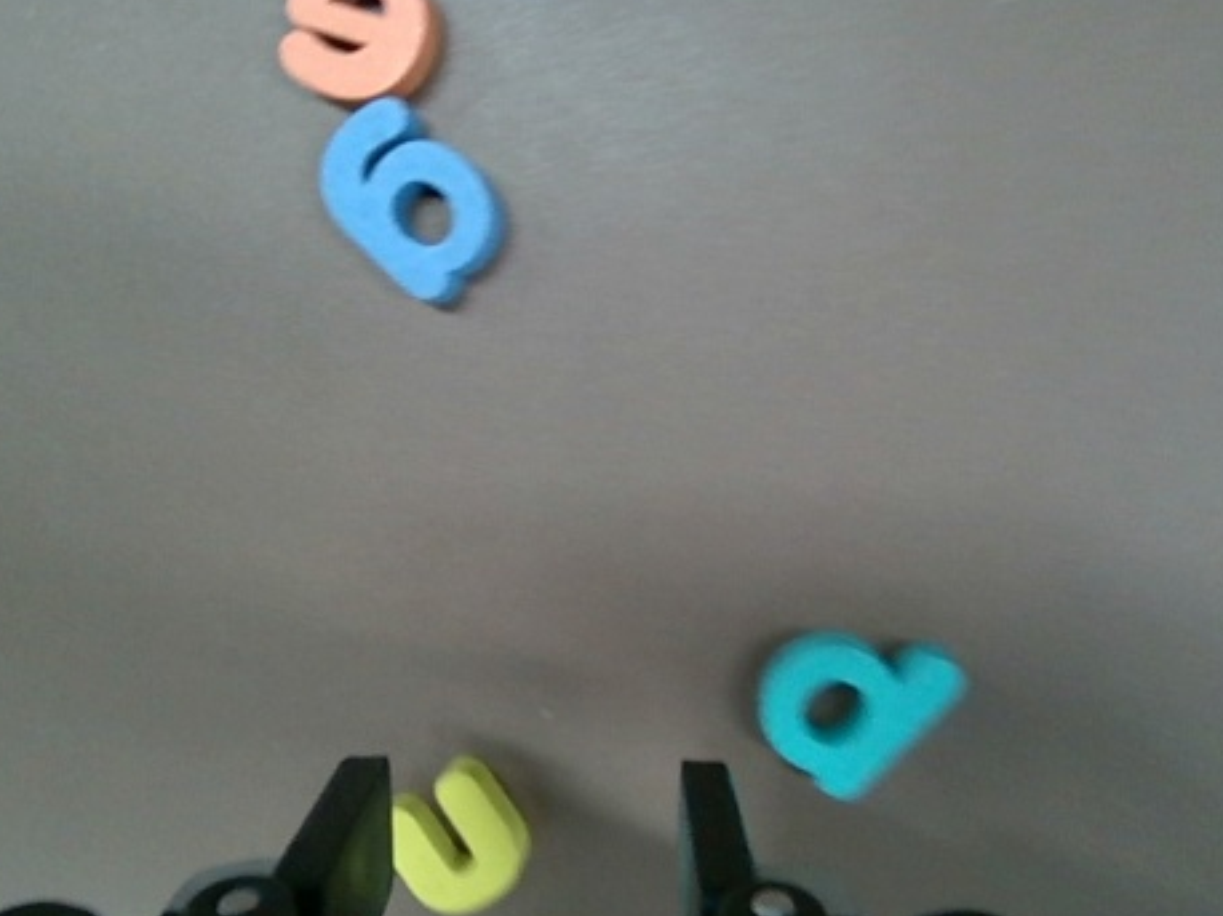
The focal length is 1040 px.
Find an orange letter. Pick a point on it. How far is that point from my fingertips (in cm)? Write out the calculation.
Where the fingertips would meet: pixel (539, 821), depth ≈ 16.4 cm
Orange letter: pixel (364, 22), depth ≈ 17.8 cm
Forward = object depth − fingertip depth = 17.8 − 16.4 = 1.4 cm
Right of the fingertips ≈ -3.1 cm
Down from the fingertips ≈ -13.3 cm
Total distance = √(forward² + right² + down²) = √(1.4² + (-3.1)² + (-13.3)²) = 13.7 cm
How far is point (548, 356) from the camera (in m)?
0.188
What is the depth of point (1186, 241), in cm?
17.2
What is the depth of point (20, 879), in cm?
21.3
